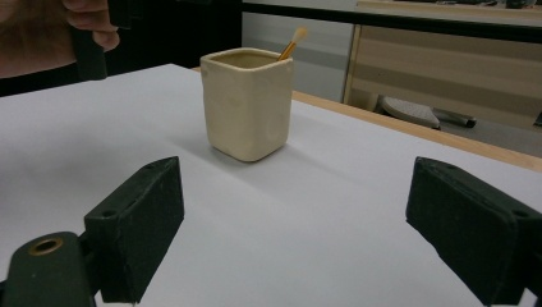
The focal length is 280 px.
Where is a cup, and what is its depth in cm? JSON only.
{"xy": [247, 106], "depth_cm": 27.0}
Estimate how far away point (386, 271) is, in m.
0.199
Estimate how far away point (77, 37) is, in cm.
26.2
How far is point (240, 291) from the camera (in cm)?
18.4
